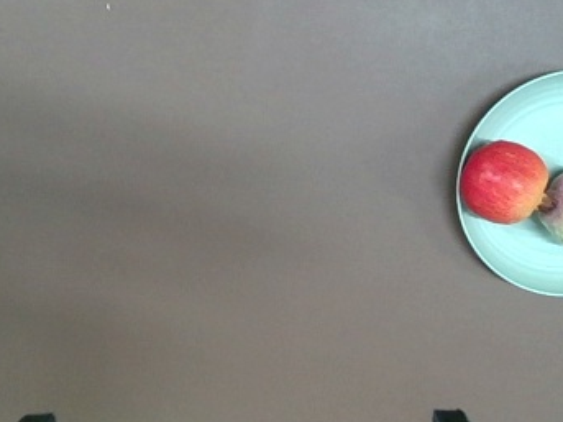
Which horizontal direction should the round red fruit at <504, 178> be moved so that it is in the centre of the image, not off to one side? left
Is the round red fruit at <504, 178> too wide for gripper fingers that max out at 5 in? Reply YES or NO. NO
